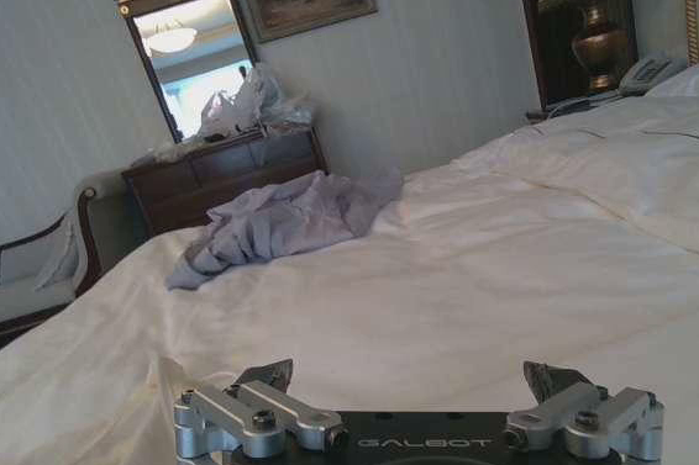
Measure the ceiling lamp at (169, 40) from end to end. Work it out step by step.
Physical size ≈ 20.6 cm
Edges: (164, 52), (179, 22)
Apparent size = sqrt((179 - 164)^2 + (52 - 22)^2) = 34 px
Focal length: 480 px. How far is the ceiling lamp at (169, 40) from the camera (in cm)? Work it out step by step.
Distance = focal length * physical size / apparent size = 480 * 20.6 / 34 = 290.8 cm
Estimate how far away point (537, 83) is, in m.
3.283
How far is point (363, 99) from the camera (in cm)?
325.2
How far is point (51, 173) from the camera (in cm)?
317.7
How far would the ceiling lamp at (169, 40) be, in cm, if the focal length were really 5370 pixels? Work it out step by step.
Distance = focal length * physical size / apparent size = 5370 * 20.6 / 34 = 3253.6 cm
